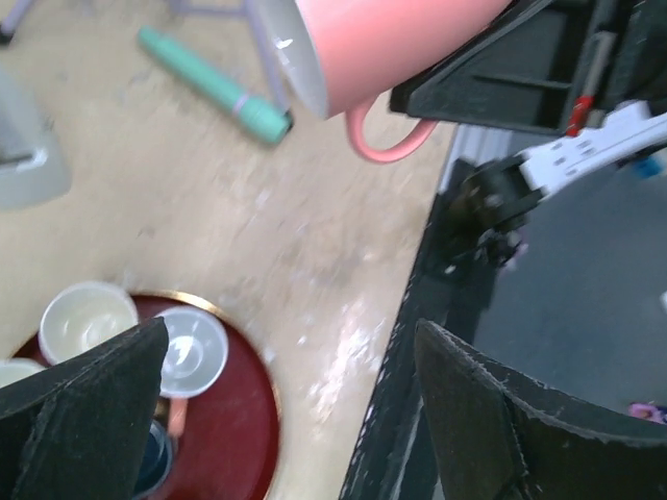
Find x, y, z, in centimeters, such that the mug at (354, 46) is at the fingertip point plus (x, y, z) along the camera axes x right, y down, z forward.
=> (2.3, -10.4, 2.2)
